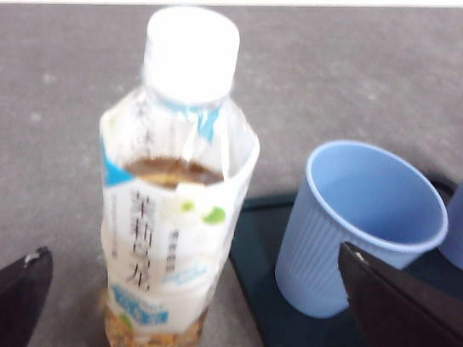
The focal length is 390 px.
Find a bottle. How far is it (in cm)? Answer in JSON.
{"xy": [180, 145], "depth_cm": 13.5}
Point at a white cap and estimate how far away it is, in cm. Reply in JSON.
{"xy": [193, 42], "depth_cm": 12.2}
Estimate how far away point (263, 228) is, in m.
0.34
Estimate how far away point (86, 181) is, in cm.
35.4
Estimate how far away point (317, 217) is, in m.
0.23
